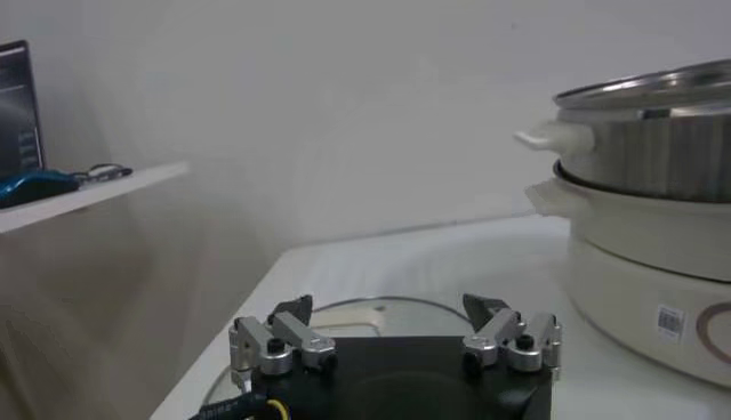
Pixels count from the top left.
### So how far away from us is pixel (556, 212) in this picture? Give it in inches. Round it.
13 in

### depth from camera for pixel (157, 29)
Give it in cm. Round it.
67 cm

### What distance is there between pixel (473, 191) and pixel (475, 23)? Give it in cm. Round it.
28 cm

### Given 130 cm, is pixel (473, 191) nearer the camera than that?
yes

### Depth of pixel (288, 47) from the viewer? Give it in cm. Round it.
65 cm

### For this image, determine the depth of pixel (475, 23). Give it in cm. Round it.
61 cm

